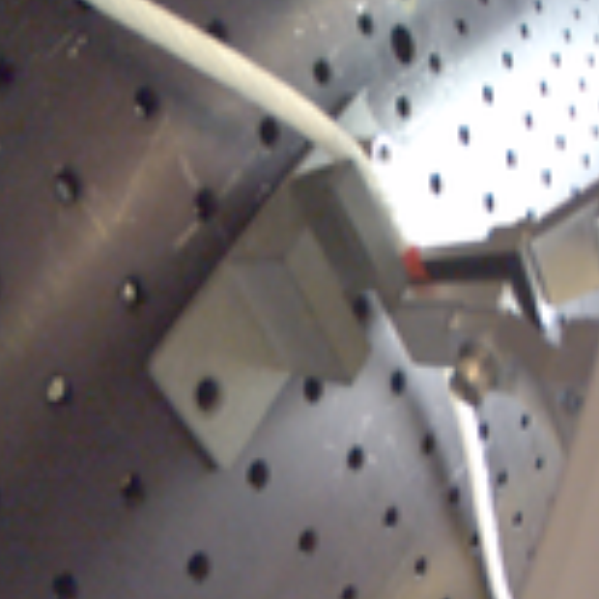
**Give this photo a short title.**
Metal Bracket on a Perforated Surface

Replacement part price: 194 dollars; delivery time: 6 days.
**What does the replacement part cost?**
The replacement part costs 194 dollars.

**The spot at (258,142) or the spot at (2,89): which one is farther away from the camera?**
The spot at (258,142).

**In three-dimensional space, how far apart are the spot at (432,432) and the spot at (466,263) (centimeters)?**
6.8 cm.

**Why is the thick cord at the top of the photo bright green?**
It isn't green; it's off-white.

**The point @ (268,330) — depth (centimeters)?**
12.9 cm.

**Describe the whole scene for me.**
A grey metal bracket sits on a shiny metal surface dotted with rows of dark holes. A pale cord runs in from the top left towards a dark part with a small red area, and another pale cord hangs down at the lower right. The picture is blurry, with a bright glare at the upper right.

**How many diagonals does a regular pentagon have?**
A regular pentagon has five diagonals.

